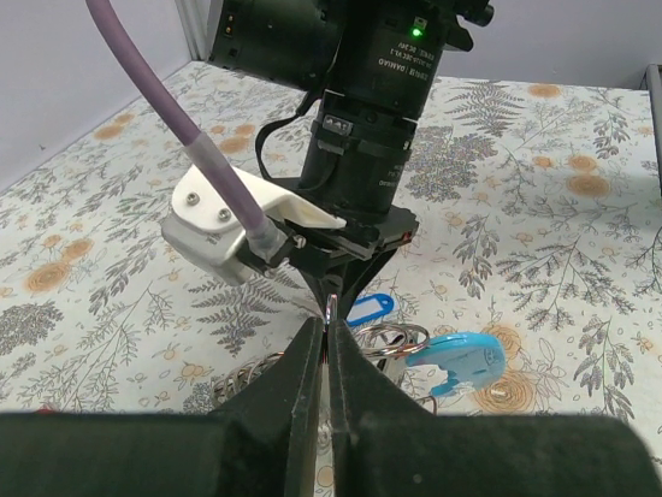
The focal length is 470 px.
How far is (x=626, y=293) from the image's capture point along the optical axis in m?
0.36

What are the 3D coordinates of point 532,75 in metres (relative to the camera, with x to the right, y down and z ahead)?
(0.301, -0.259, 0.703)

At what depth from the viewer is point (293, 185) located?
276mm

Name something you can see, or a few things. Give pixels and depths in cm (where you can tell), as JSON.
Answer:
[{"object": "thin keyring", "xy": [330, 307]}, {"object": "blue key", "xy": [370, 307], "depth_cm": 35.6}]

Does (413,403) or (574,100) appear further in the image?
(574,100)

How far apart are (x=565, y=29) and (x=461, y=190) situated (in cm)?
35.8

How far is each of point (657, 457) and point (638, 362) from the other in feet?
0.22

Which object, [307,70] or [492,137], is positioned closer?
[307,70]

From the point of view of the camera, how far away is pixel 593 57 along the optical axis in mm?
661

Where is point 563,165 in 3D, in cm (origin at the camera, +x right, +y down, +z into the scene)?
(24.4, -8.7, 49.0)

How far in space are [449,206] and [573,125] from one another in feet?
0.71

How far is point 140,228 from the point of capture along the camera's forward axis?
1.588 feet

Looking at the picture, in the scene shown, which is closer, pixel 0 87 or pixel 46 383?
pixel 46 383

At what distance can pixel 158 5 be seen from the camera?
2.599 ft

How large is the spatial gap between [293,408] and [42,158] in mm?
687

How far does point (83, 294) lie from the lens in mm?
419

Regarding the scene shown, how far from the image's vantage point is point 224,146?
0.59 meters

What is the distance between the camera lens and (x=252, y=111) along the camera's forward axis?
2.171 ft
